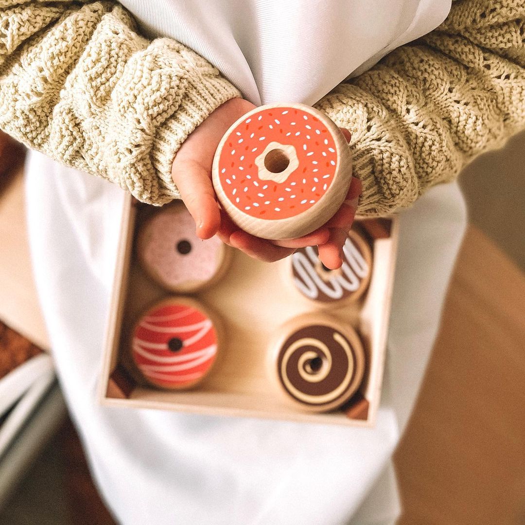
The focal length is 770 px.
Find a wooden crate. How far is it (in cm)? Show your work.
Position in the image: (247, 332)
Opposite edges: (106, 338), (385, 329)
Apparent size = √((385 − 106)² + (338 − 329)²) = 279 px
Real size ≈ 21.9 cm
Depth = focal length × real size ÷ apparent size = 770 × 21.9 ÷ 279 = 60.4 cm
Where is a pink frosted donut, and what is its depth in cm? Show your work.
Position in the image: (282, 170)
Opposite edges: (222, 205), (342, 135)
Apparent size = √((342 − 222)² + (205 − 135)²) = 139 px
Real size ≈ 6.8 cm
Depth = focal length × real size ÷ apparent size = 770 × 6.8 ÷ 139 = 37.7 cm
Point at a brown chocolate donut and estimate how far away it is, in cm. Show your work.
Position in the image: (319, 362)
Opposite edges: (306, 315), (332, 409)
Apparent size = √((332 − 306)² + (409 − 315)²) = 98 px
Real size ≈ 7.4 cm
Depth = focal length × real size ÷ apparent size = 770 × 7.4 ÷ 98 = 58.1 cm
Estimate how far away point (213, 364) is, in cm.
59.6
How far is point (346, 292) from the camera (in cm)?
59.9
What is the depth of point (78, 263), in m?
0.662
